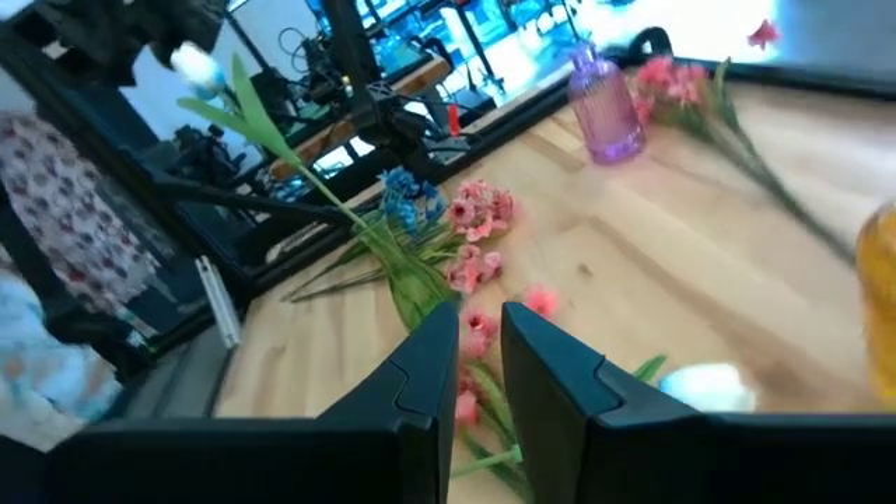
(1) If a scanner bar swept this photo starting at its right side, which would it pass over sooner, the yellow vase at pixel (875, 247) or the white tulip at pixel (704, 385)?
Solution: the yellow vase
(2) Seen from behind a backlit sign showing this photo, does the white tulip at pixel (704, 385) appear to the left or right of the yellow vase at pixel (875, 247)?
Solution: right
